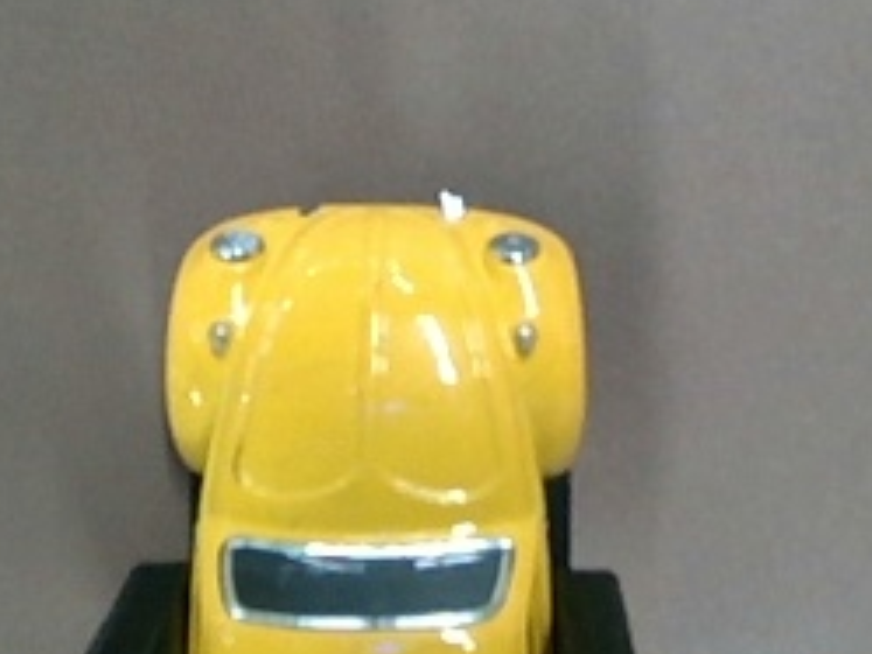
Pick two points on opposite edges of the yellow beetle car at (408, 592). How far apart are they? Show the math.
Physical size ≈ 3.7 cm
Edges: (190, 592), (551, 592)
Size in pixels = 551 - 190 = 361 px
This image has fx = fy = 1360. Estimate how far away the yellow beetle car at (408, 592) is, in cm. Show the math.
Distance from the camera = focal length * physical size / size in pixels = 1360 * 3.7 / 361 = 13.9 cm
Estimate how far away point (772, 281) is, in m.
0.171
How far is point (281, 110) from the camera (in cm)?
16.9
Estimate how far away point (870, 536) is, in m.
0.171
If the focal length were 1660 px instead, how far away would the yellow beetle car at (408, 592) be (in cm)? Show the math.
Distance from the camera = focal length * physical size / size in pixels = 1660 * 3.7 / 361 = 17.0 cm
